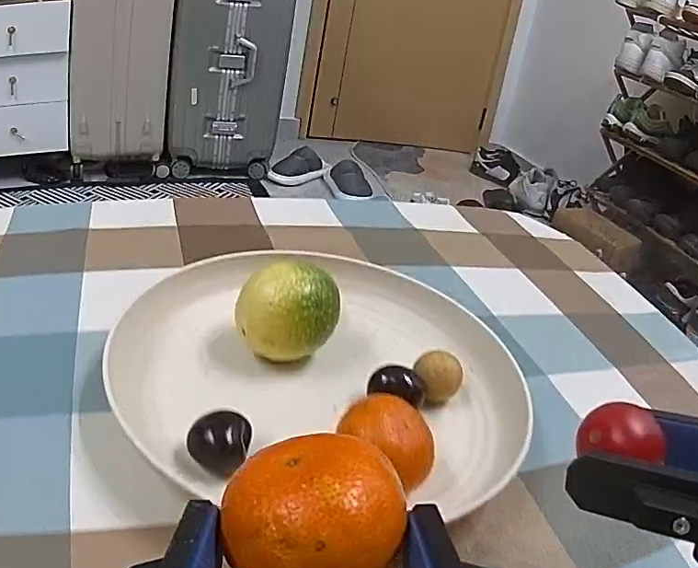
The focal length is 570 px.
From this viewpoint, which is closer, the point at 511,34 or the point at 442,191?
the point at 442,191

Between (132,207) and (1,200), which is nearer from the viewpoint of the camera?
(132,207)

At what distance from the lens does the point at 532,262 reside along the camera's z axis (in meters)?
0.473

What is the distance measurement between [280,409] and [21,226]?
0.866ft

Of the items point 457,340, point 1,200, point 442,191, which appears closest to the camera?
point 457,340

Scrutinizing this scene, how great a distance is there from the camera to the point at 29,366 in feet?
0.813

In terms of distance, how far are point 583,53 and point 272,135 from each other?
132.0 centimetres

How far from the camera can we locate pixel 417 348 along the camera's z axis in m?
0.314

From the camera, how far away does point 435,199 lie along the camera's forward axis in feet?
6.211

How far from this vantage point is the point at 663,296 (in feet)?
4.850

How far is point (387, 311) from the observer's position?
334 mm

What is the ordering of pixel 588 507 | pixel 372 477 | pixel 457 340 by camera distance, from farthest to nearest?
pixel 457 340
pixel 588 507
pixel 372 477

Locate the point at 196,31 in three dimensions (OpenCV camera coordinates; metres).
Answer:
(-0.425, -0.748, 1.494)

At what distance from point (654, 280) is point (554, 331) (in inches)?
55.79

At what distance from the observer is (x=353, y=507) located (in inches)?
4.16

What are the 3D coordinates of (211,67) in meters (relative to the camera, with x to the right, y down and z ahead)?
(-0.392, -0.650, 1.557)

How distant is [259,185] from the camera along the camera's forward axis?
1743 millimetres

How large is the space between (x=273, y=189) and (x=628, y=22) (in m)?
1.478

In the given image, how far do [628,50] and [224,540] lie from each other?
1.818m

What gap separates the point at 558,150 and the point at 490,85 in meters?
0.487

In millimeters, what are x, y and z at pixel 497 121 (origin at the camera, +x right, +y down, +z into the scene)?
(707, -792, 2579)

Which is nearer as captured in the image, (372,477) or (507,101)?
(372,477)

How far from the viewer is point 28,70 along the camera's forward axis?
136.9 centimetres
